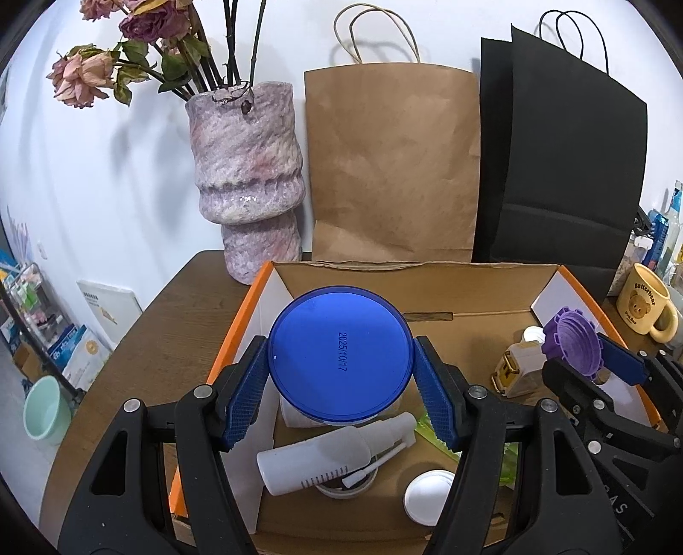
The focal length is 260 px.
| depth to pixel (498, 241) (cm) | 24.5 |
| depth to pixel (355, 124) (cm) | 25.8 |
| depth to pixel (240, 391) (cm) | 7.4 |
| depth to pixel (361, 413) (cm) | 9.1 |
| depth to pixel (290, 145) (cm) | 25.6 |
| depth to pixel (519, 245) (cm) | 24.2 |
